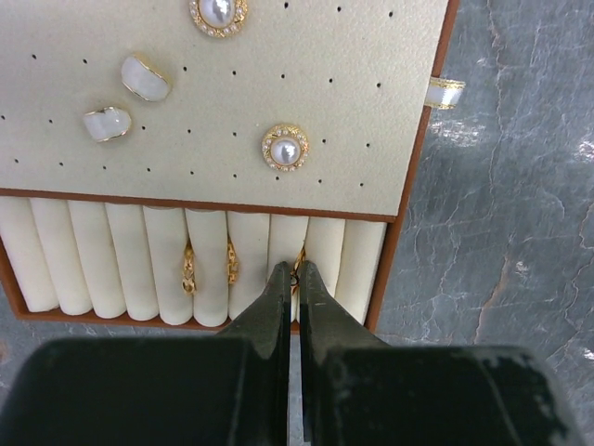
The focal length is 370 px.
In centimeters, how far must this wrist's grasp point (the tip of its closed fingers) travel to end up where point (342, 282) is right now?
1.9

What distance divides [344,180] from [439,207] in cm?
5.6

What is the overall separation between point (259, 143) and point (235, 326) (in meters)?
0.06

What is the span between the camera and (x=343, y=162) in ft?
0.40

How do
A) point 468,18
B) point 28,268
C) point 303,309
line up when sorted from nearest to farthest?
point 303,309
point 468,18
point 28,268

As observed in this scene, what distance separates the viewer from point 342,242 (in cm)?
14.3

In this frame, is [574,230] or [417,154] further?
[574,230]

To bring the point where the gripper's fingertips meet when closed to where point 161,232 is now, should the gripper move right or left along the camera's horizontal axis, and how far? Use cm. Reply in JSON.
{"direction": "left", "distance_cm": 5.1}

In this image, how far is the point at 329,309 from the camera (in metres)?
0.10

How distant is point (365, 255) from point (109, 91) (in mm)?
104

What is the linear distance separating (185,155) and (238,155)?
18mm

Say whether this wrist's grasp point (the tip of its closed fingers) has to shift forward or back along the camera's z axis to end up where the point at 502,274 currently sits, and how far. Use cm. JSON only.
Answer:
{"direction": "forward", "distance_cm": 2.7}

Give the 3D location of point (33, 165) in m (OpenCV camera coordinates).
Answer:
(-0.090, -0.020, 0.121)

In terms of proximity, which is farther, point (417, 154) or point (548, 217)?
point (548, 217)

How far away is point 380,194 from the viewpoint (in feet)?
0.42

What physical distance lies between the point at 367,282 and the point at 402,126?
2.56 inches

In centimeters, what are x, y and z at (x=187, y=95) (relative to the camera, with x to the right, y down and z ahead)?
(-3.5, -3.9, 11.0)

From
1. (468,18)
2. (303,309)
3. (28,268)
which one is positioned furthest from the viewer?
(28,268)

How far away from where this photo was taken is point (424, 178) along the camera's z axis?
0.15 m

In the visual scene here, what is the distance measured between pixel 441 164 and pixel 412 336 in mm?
98

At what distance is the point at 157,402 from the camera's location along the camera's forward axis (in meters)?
0.03

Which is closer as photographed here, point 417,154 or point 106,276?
point 417,154

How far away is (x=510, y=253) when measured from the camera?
170 millimetres

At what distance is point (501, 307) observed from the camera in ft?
0.61

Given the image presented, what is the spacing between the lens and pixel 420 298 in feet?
0.60

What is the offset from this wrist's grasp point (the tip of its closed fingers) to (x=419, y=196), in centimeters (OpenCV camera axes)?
(5.2, -3.0, 0.5)

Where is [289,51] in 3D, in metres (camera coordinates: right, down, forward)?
(-0.004, -0.050, 0.105)
